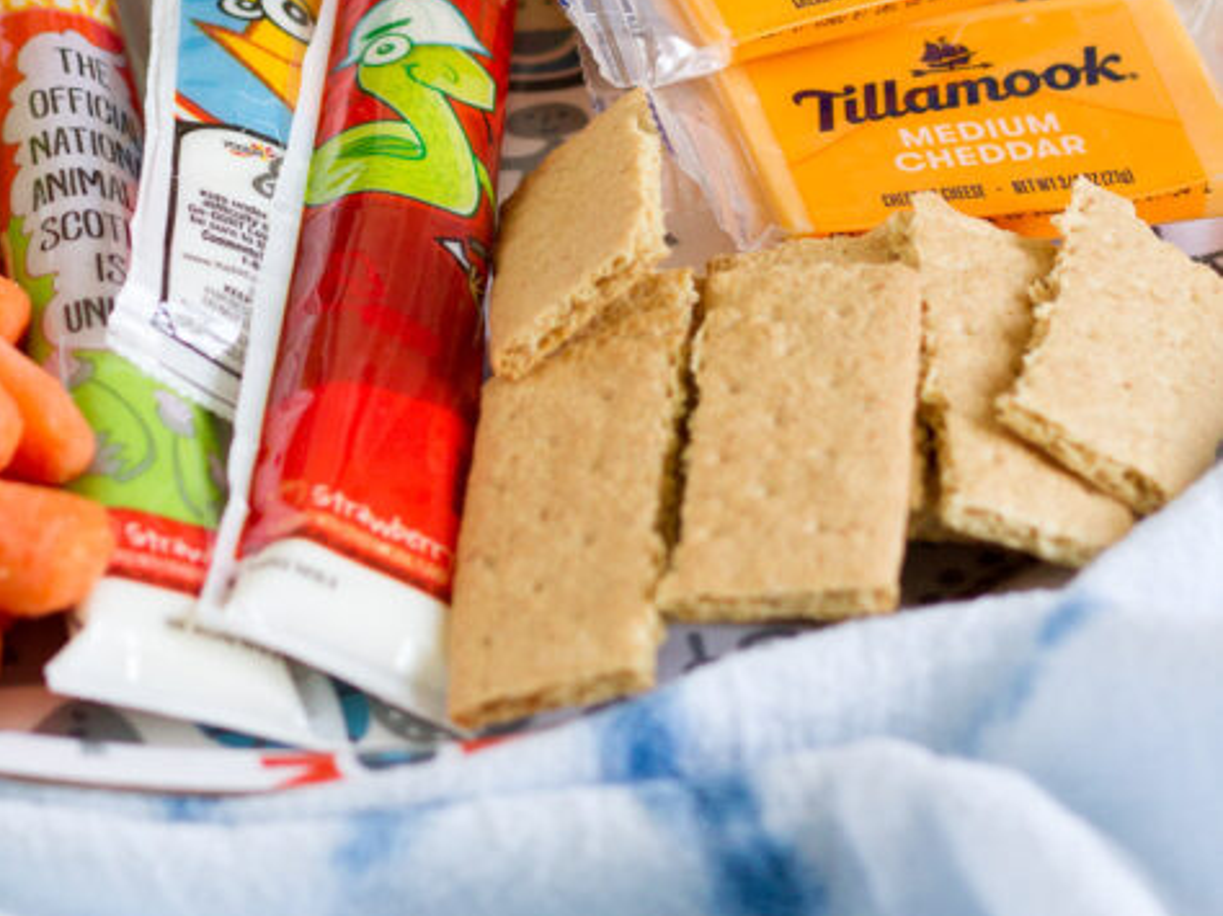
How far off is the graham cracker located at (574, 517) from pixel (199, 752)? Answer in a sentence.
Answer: The distance from pixel (199, 752) to the graham cracker located at (574, 517) is 59 millimeters.
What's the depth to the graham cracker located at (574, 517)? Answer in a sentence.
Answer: In camera coordinates, the graham cracker located at (574, 517) has a depth of 478 millimeters.
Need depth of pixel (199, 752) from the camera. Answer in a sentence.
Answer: The depth at pixel (199, 752) is 466 millimeters.
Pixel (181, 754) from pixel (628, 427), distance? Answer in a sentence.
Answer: The real-world distance between pixel (181, 754) and pixel (628, 427) is approximately 76 millimeters.
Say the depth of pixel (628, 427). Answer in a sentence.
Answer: Pixel (628, 427) is at a depth of 486 millimeters.
